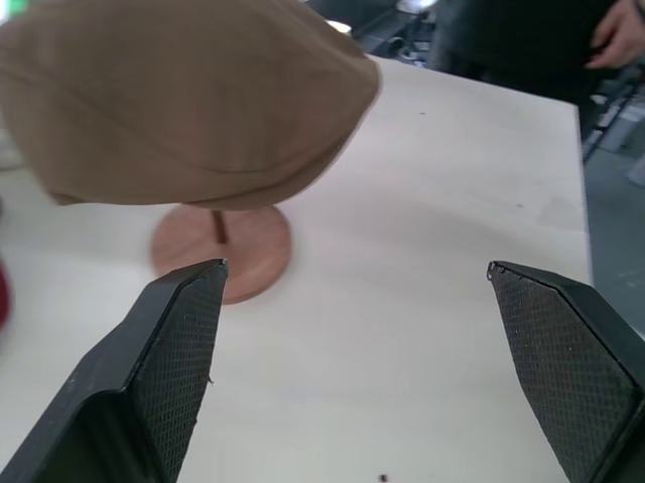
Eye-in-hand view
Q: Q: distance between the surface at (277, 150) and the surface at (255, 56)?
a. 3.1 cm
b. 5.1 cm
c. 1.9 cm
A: b
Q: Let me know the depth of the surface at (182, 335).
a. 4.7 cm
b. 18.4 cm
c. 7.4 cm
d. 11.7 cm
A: c
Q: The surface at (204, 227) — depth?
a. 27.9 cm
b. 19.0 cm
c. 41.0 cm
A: c
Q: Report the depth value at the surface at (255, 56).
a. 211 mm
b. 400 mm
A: a
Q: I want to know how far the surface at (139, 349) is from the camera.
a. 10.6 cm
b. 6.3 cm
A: b
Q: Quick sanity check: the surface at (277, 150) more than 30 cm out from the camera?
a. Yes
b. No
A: b
